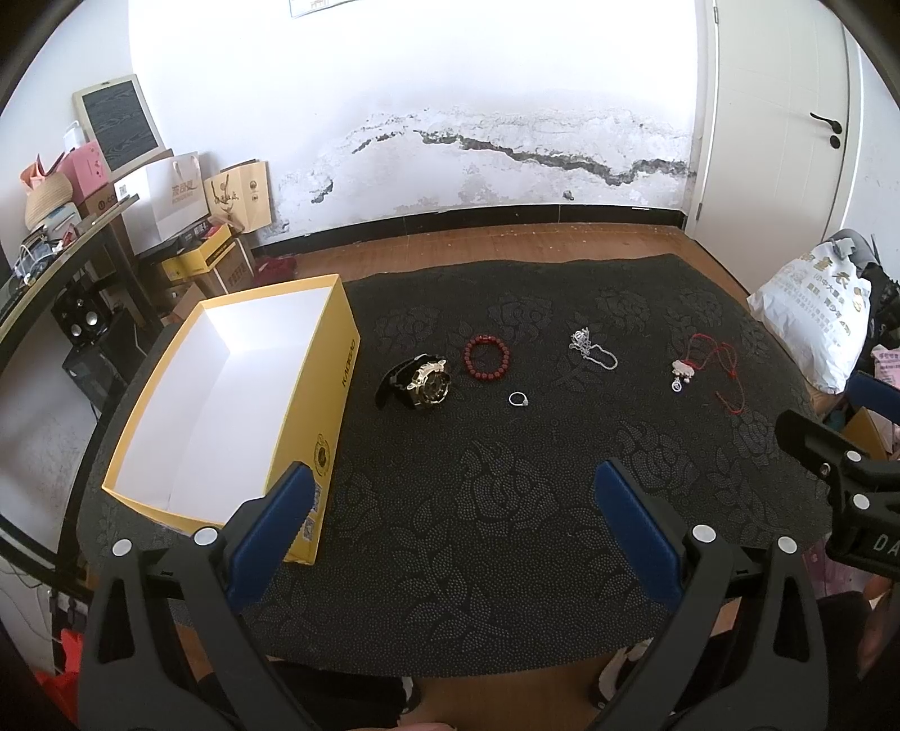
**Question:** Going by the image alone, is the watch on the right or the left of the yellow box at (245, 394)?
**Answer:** right

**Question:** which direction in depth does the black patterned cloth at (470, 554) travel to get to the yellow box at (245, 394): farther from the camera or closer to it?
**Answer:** farther

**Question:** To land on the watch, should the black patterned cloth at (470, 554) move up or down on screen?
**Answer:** up

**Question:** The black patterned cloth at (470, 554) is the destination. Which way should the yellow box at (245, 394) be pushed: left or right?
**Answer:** right

